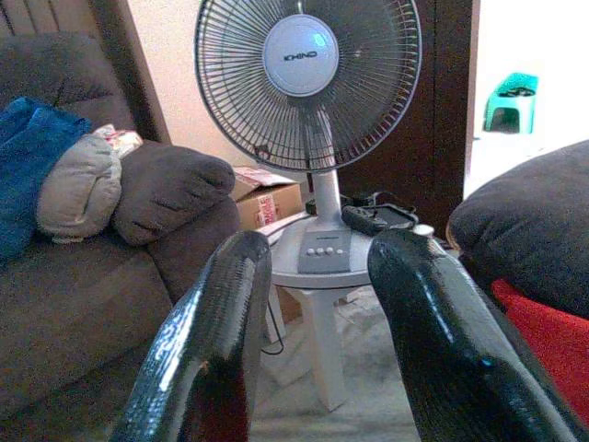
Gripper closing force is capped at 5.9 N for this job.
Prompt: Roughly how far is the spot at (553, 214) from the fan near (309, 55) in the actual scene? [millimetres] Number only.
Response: 363

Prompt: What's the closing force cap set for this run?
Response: The closing force is capped at 5.9 N.

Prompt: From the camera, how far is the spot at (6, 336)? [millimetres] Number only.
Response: 669

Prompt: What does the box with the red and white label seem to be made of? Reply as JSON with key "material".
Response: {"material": "cardboard"}

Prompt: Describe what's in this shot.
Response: Two dark gripper fingers point toward a fan on a small white table, with a dark sofa on the left, a cardboard box behind and a teal stool in the background.

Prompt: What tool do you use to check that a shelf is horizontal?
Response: A spirit level

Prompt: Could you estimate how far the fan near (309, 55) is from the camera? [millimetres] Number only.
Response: 517

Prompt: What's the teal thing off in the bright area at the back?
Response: It looks like a plastic stool with some dark items on top.

